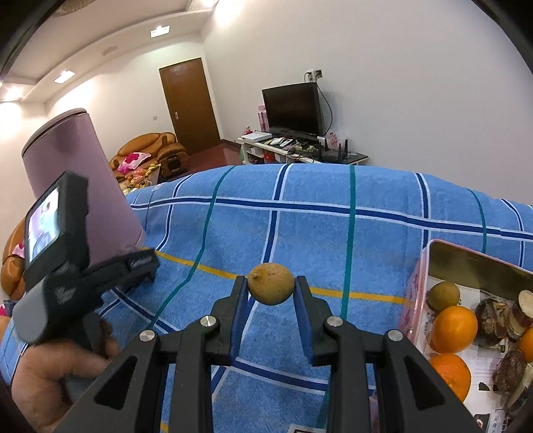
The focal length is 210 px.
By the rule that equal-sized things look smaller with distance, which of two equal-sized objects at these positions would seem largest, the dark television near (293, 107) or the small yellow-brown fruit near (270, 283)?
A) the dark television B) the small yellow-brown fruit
B
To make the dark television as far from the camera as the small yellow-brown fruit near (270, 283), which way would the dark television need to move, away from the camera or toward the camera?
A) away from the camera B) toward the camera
B
